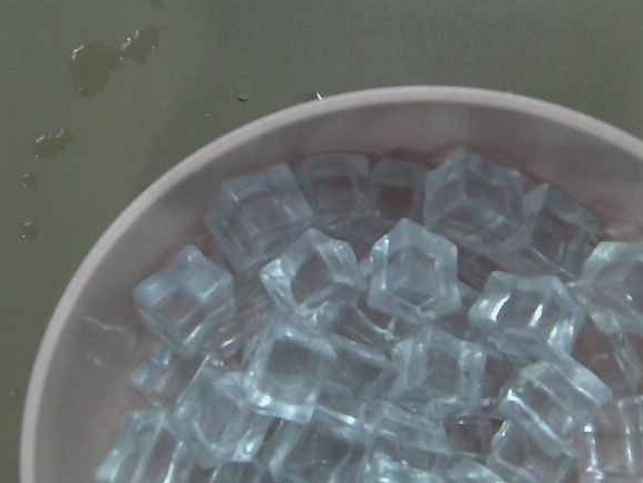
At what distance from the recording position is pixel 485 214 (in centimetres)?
14.8

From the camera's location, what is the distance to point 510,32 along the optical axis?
20.3 centimetres

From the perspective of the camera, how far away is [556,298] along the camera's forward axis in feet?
0.505

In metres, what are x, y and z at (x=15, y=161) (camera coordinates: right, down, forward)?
(-0.133, -0.035, 0.225)

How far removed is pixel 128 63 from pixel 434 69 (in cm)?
12.7

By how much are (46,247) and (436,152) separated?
176 mm

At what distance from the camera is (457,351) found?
6.25 inches

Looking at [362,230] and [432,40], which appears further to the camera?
[432,40]

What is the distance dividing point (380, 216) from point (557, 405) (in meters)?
0.080

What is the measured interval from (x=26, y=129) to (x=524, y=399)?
22.3 centimetres

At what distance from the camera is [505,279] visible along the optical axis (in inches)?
6.16

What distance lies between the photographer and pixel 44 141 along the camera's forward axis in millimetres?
223

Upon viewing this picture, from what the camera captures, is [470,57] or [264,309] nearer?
[264,309]

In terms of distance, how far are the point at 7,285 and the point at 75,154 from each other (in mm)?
67

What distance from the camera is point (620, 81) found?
0.202m

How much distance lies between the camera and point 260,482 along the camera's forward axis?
167mm

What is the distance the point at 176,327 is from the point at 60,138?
117 millimetres

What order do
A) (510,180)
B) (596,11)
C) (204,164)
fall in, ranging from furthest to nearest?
1. (596,11)
2. (510,180)
3. (204,164)

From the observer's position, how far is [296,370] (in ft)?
0.505

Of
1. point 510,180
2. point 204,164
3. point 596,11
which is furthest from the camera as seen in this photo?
point 596,11

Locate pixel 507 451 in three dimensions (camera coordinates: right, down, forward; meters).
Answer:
(0.060, 0.067, 0.165)

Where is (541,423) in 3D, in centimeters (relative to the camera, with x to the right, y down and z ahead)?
(6.9, 5.7, 16.0)
